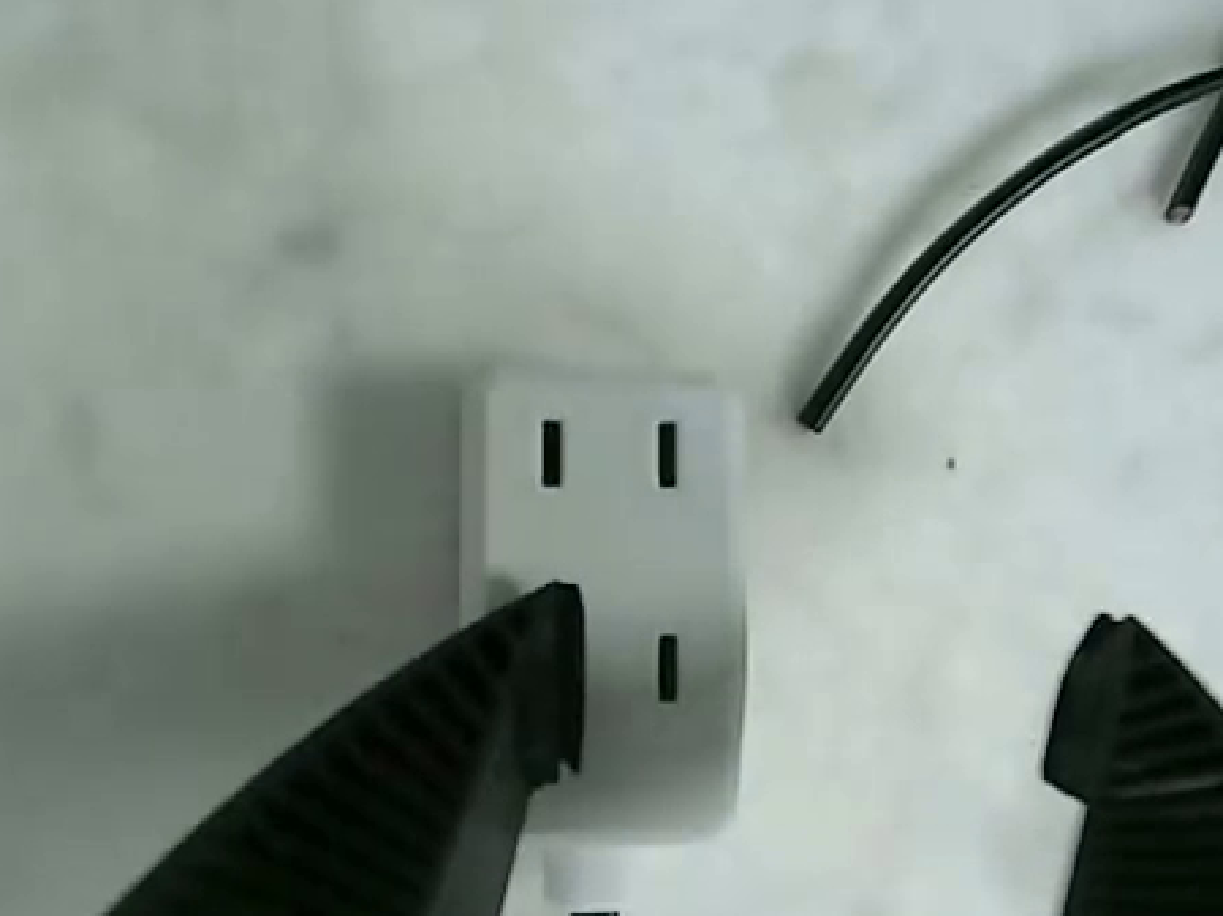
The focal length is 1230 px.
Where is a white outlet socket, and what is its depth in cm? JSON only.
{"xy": [621, 534], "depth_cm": 13.8}
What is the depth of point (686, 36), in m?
0.163
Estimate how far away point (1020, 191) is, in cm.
16.5
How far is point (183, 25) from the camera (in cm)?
14.3
